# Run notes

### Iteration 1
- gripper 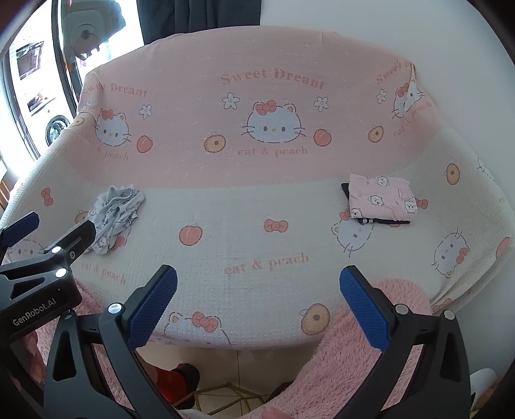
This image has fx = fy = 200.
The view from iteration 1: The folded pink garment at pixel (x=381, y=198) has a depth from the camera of 18 inches.

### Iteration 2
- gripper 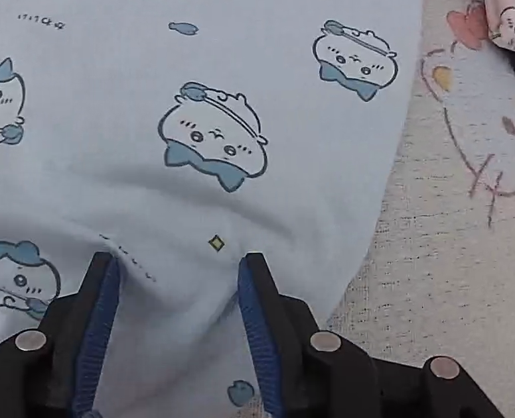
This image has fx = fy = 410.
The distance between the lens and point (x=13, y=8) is 6 inches.
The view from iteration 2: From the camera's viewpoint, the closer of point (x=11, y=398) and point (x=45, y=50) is point (x=11, y=398).

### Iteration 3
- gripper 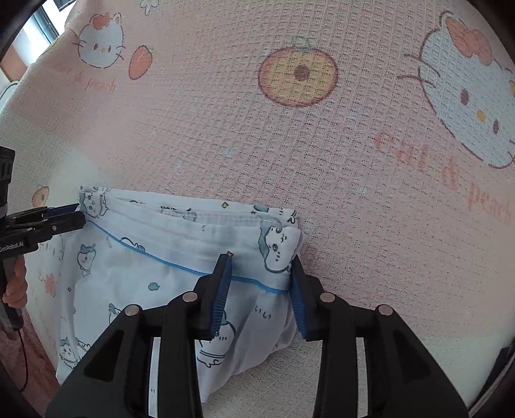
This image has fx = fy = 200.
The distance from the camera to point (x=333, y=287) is 5 inches.
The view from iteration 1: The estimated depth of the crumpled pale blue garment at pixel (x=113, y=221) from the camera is 17 inches.
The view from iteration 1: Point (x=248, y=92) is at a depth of 21 inches.
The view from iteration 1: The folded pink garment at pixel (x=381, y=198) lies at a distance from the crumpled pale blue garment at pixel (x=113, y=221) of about 29 inches.
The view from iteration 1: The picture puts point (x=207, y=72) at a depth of 19 inches.
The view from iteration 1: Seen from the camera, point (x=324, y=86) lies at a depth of 20 inches.
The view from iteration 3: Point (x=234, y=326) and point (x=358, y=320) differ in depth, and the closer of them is point (x=358, y=320).
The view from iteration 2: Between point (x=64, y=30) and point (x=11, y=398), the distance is 6 inches.
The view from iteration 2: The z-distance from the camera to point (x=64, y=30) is 6 inches.
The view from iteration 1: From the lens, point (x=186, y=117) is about 22 inches away.
